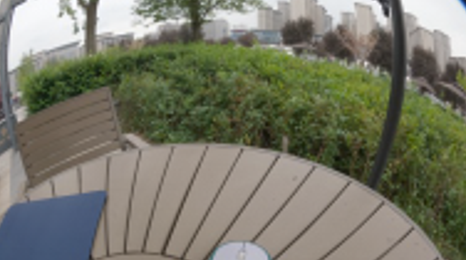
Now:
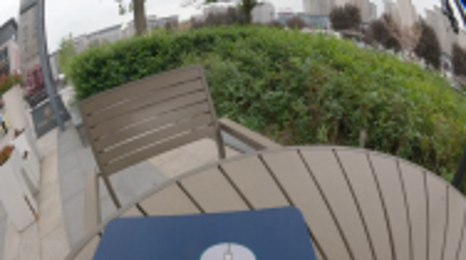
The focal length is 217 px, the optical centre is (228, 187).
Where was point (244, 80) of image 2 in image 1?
[174, 97]
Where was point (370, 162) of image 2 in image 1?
[207, 152]
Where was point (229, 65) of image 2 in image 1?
[161, 83]
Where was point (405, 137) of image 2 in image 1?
[327, 137]
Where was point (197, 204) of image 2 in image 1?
[56, 194]
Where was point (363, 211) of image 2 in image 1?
[165, 192]
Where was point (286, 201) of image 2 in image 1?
[106, 188]
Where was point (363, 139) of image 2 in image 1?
[285, 145]
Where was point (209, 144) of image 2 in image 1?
hidden
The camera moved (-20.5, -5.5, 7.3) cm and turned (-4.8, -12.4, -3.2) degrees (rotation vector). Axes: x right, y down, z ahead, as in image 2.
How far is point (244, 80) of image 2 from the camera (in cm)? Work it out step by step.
Match in image 1: (174, 97)
Lens distortion: too large to triangulate
Depth by eye ≈ 192.8 cm
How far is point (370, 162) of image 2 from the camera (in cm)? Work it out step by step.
Match in image 1: (207, 152)
Lens distortion: too large to triangulate
Depth by eye ≈ 33.1 cm
